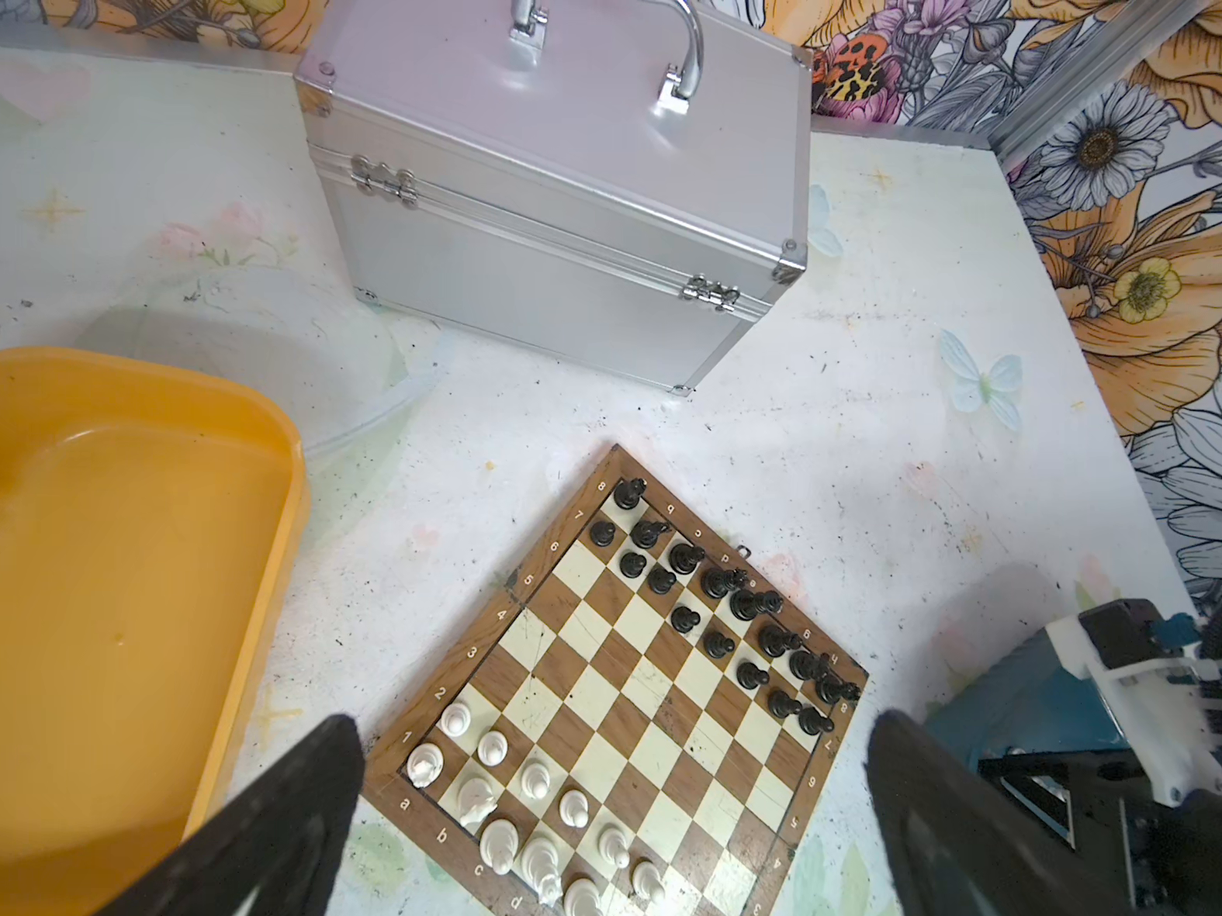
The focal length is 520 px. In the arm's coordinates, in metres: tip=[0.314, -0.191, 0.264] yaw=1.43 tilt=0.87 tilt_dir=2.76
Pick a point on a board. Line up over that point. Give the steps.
Board: at (618, 669)
Where the gripper would land: (505, 690)
Gap right in the picture ≈ 0.068 m
Gap up in the picture ≈ 0.011 m
Picture right, in the arm's axes = (cos(yaw), sin(yaw)) = (cos(1.43), sin(1.43)) = (0.140, 0.990)
Picture up, in the arm's axes = (-sin(yaw), cos(yaw)) = (-0.990, 0.140)
Move = gap right × picture right + gap up × picture up = 0.068 × (0.140, 0.990) + 0.011 × (-0.990, 0.140) = (-0.001, 0.069) m
Goal = tip + move = (0.314, -0.191) + (-0.001, 0.069) = (0.313, -0.122) m
Length of the move = √((-0.001)² + 0.069²) = 0.069 m
Already lined up (within 0.02 m)? 0.069 ≥ 0.02, so no
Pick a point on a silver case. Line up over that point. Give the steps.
Silver case: at (562, 202)
Where the gripper would land: (505, 690)
Gap right in the picture ≈ 0.001 m
Gap up in the picture ≈ 0.213 m
Picture right, in the arm's axes = (cos(yaw), sin(yaw)) = (cos(1.43), sin(1.43)) = (0.140, 0.990)
Picture up, in the arm's axes = (-sin(yaw), cos(yaw)) = (-0.990, 0.140)
Move = gap right × picture right + gap up × picture up = 0.001 × (0.140, 0.990) + 0.213 × (-0.990, 0.140) = (-0.211, 0.031) m
Goal = tip + move = (0.314, -0.191) + (-0.211, 0.031) = (0.103, -0.160) m
Length of the move = √((-0.211)² + 0.031²) = 0.213 m
Already lined up (within 0.02 m)? 0.213 ≥ 0.02, so no
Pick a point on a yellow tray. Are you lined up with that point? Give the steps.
Yellow tray: at (95, 603)
Where the gripper would land: (505, 690)
Gap right in the picture ≈ -0.213 m
Gap up in the picture ≈ 0.043 m
Picture right, in the arm's axes = (cos(yaw), sin(yaw)) = (cos(1.43), sin(1.43)) = (0.140, 0.990)
Picture up, in the arm's axes = (-sin(yaw), cos(yaw)) = (-0.990, 0.140)
Move = gap right × picture right + gap up × picture up = -0.213 × (0.140, 0.990) + 0.043 × (-0.990, 0.140) = (-0.072, -0.205) m
Goal = tip + move = (0.314, -0.191) + (-0.072, -0.205) = (0.242, -0.396) m
Length of the move = √((-0.072)² + (-0.205)²) = 0.217 m
Lined up (within 0.02 m)? 0.217 ≥ 0.02, so no
